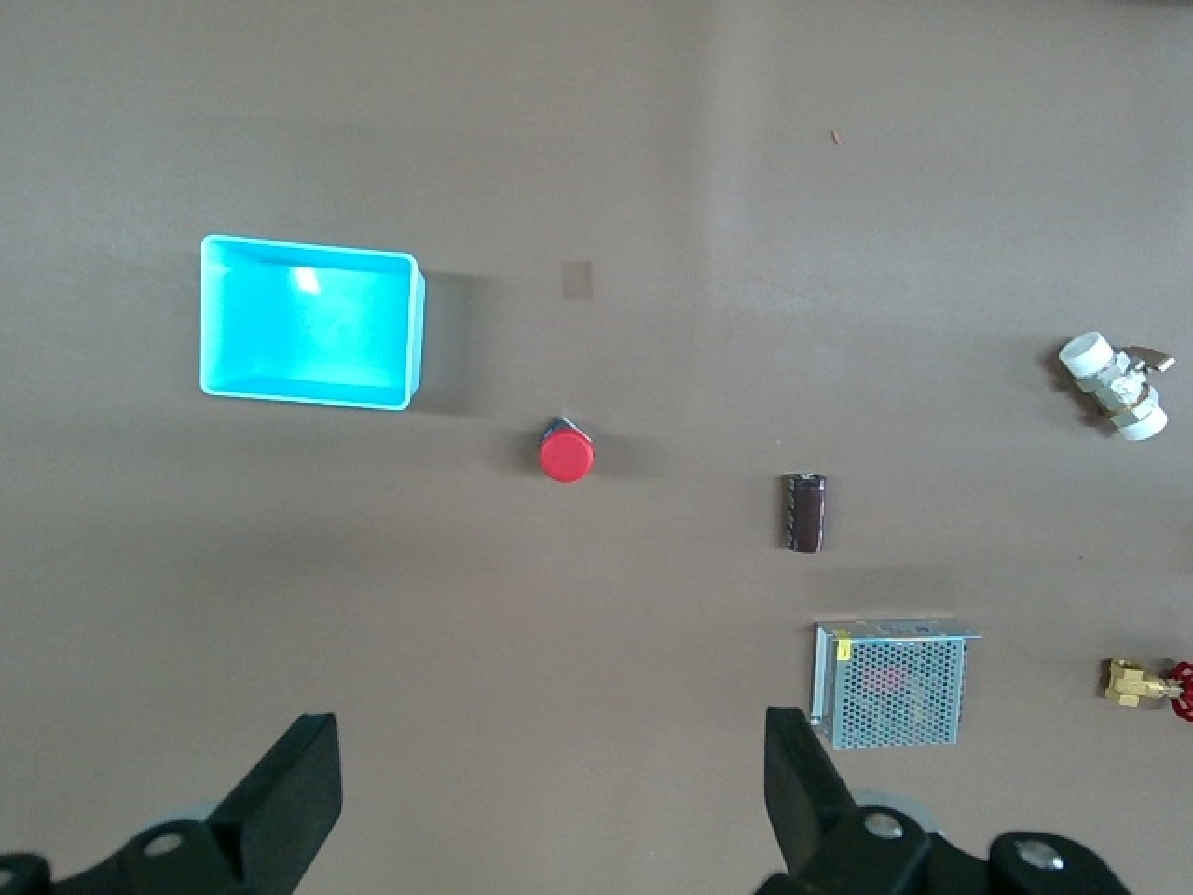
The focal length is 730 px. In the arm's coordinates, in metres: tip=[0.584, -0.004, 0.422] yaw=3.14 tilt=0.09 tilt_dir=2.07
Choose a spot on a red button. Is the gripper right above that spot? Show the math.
Red button: pixel (565, 452)
Going straight down, the gripper lands at: (566, 460)
Error right in the image: about 0.000 m
Error up in the image: about 0.005 m
Image right, in the arm's axes = (cos(yaw), sin(yaw)) = (cos(3.14), sin(3.14)) = (-1.000, 0.002)
Image up, in the arm's axes = (-sin(yaw), cos(yaw)) = (-0.002, -1.000)
Move = error right * image right + error up * image up = 0.000 * (-1.000, 0.002) + 0.005 * (-0.002, -1.000) = (0.000, -0.005) m
New position = tip + move = (0.584, -0.004) + (0.000, -0.005) = (0.584, -0.009) m
Distance to move = sqrt(0.000^2 + (-0.005)^2) = 0.005 m
Lined up (within 0.02 m)? 0.005 < 0.02, so yes
